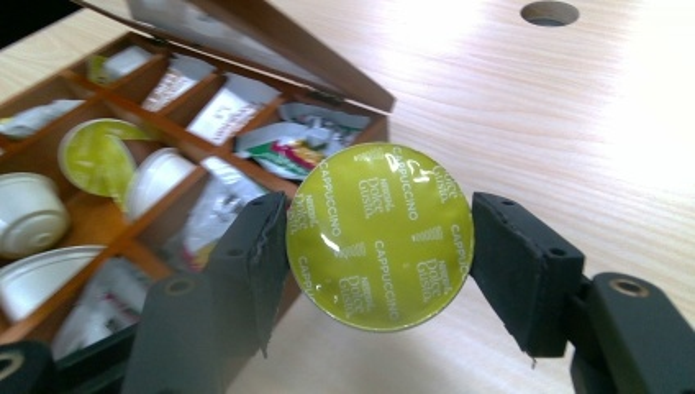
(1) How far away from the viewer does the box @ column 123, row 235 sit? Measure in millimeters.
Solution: 161 mm
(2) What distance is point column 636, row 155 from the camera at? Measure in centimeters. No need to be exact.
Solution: 22 cm
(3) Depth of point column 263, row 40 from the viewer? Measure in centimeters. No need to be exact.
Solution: 13 cm
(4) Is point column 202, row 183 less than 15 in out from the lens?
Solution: yes
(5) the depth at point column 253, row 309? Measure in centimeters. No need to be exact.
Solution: 7 cm
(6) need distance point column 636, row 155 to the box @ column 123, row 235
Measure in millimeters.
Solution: 291 mm
